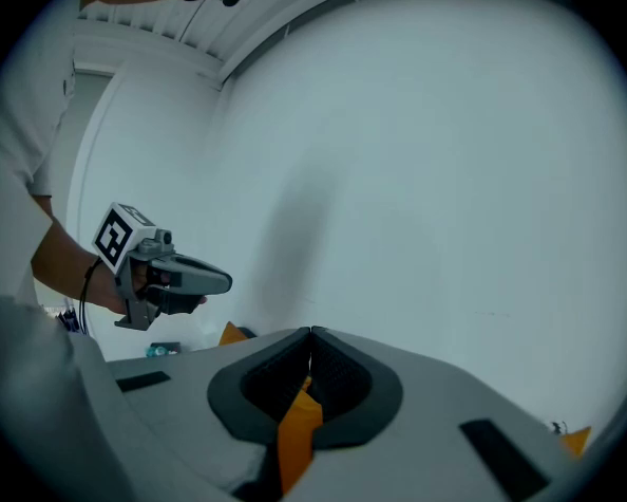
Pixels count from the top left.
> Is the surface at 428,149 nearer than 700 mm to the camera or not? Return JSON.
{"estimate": true}
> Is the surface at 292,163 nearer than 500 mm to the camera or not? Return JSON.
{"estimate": false}
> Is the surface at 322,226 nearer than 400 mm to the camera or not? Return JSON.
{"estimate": false}
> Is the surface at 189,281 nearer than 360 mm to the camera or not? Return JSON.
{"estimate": true}
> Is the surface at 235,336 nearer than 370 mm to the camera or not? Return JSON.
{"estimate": false}
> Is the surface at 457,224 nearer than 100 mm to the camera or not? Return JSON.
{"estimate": false}
